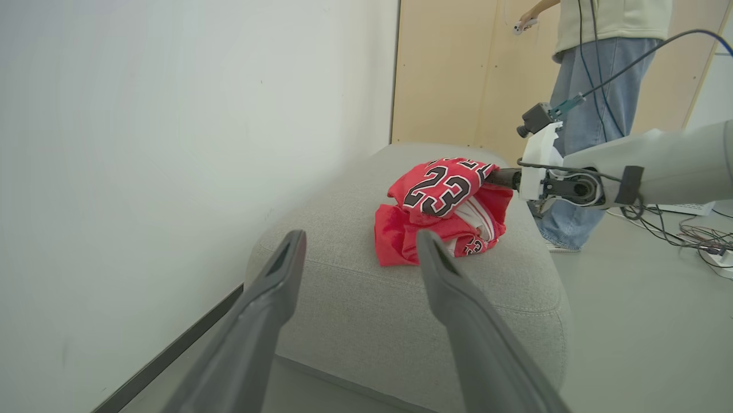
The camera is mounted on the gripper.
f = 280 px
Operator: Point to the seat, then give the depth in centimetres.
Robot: 355,299, 44.7 cm
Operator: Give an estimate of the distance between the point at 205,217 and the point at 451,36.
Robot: Going straight from the point at 205,217 to the point at 451,36 covers 185.9 cm.
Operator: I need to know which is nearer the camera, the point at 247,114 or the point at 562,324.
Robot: Looking at the point at 247,114 and the point at 562,324, what sits nearer the lens is the point at 562,324.
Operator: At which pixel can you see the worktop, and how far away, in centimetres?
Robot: This photo doesn't show any worktop.
